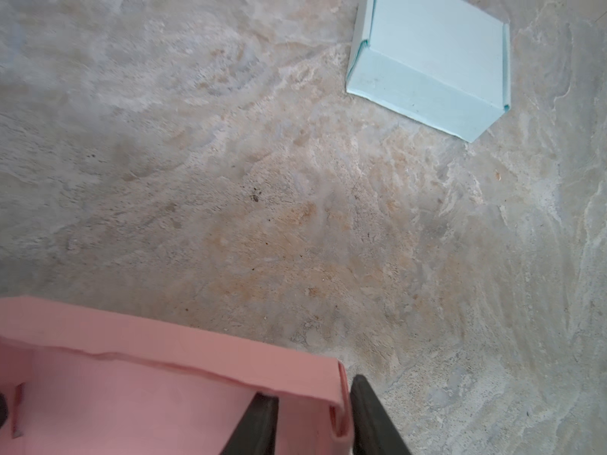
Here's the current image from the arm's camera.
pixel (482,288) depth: 23.9 centimeters
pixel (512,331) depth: 23.5 centimeters
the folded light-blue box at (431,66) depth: 23.4 centimeters
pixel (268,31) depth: 25.3 centimeters
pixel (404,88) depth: 24.4 centimeters
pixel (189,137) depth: 20.8 centimeters
